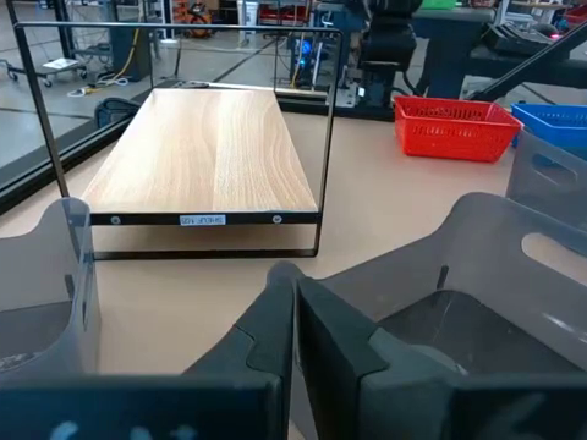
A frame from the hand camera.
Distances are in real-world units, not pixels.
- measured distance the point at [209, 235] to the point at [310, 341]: 286 mm
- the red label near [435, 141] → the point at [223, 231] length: Not in the image
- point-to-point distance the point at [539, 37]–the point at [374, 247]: 914 mm
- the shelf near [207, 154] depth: 404 mm
